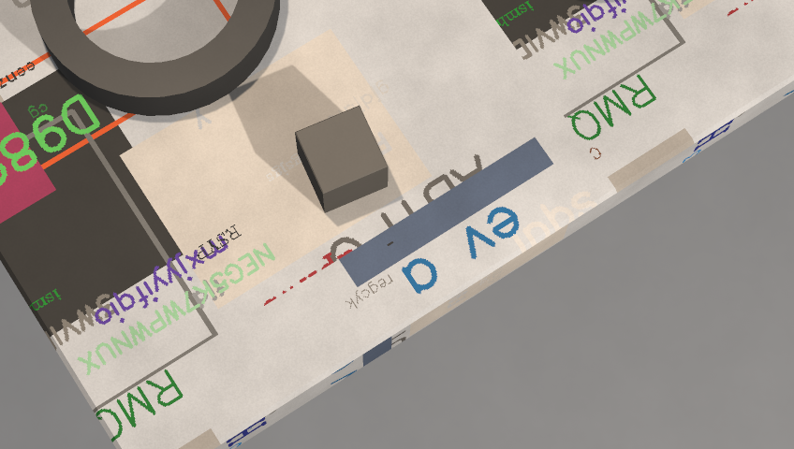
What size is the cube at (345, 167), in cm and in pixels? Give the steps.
Physical size: about 3.8 cm
Endpoints: (325, 120), (359, 198)
Size in pixels = sqrt((359 - 325)^2 + (198 - 120)^2) = 85 px
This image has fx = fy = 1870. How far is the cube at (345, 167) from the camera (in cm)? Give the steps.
Distance from the camera = focal length * physical size / size in pixels = 1870 * 3.8 / 85 = 83.6 cm
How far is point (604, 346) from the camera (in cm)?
169.0
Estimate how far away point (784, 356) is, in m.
1.689
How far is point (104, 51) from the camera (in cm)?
80.2
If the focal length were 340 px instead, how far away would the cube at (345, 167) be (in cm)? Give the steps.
Distance from the camera = focal length * physical size / size in pixels = 340 * 3.8 / 85 = 15.2 cm
